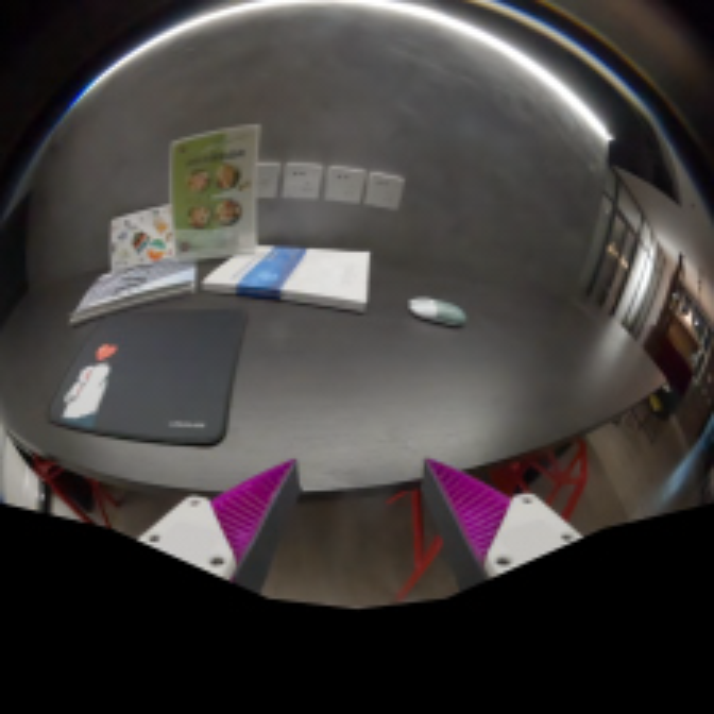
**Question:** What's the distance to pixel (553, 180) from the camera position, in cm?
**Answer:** 60.8 centimeters

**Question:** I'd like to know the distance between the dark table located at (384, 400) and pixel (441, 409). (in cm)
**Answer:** 7.0 centimeters

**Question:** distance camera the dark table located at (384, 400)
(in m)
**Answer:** 0.314 meters

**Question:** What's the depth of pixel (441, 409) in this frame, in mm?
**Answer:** 316 millimeters

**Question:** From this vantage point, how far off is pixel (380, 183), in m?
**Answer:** 0.593 meters

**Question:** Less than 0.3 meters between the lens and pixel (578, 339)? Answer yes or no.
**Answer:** no

